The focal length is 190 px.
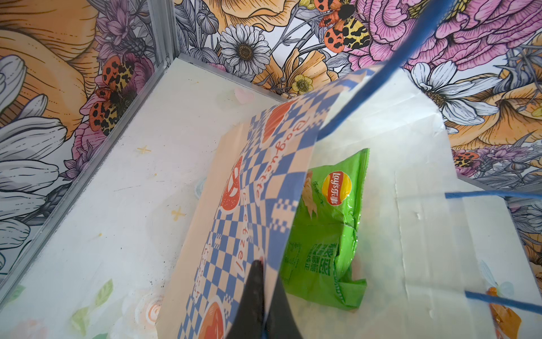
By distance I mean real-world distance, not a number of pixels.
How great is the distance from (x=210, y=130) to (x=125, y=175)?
176 millimetres

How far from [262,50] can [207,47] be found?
143 mm

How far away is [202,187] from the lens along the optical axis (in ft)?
1.216

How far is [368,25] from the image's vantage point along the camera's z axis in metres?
0.371

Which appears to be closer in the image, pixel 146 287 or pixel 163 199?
pixel 146 287

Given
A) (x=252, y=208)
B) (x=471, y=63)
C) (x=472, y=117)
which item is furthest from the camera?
(x=472, y=117)

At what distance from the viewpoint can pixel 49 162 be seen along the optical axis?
29.3 centimetres

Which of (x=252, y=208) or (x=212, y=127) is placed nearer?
(x=252, y=208)

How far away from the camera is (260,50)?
46.2cm

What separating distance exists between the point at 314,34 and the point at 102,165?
47.7cm

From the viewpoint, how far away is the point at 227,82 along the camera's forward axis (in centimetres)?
49.7

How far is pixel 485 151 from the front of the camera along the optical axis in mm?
552

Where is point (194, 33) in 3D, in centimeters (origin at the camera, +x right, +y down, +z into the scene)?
(-16.9, -29.6, 46.6)

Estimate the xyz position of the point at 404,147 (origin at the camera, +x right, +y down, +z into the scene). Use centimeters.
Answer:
(17.0, -1.7, 22.9)

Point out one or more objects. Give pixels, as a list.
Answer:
- blue cord handle [366,97]
- bright green packet [328,223]

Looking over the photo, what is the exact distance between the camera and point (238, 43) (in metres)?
0.459

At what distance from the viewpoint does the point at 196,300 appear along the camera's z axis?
14.9cm

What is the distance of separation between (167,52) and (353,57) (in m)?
0.456
